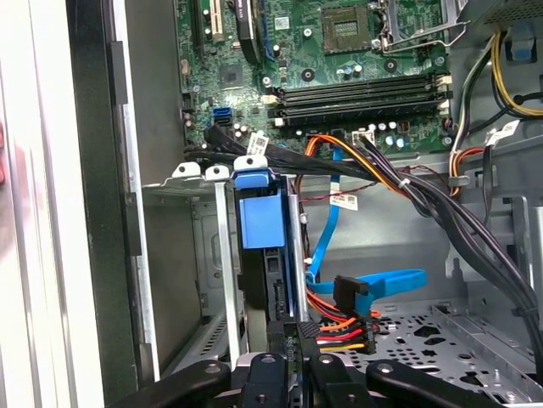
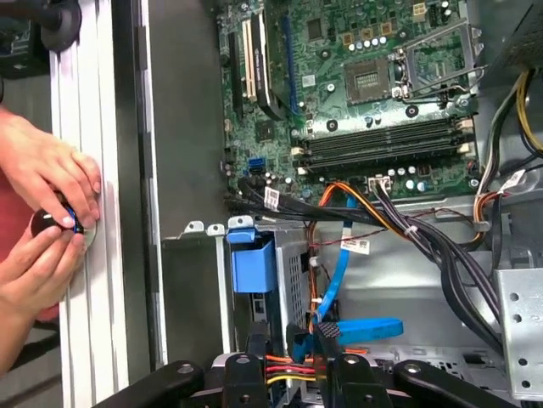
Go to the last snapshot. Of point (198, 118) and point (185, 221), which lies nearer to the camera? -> point (185, 221)
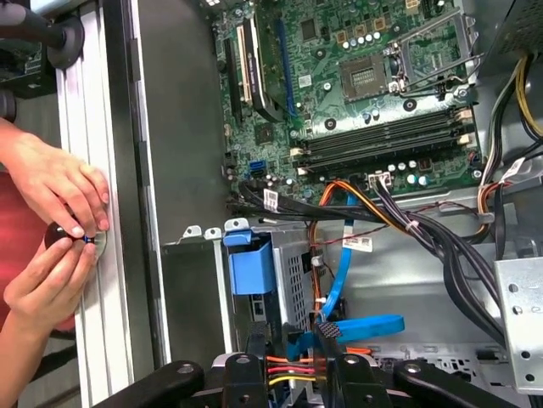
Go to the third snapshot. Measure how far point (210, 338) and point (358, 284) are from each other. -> roughly 15.4 cm
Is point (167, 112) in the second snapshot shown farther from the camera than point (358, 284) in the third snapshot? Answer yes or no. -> no
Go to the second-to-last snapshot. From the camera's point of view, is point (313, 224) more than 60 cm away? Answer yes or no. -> no
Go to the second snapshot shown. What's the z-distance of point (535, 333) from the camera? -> roughly 15.6 cm
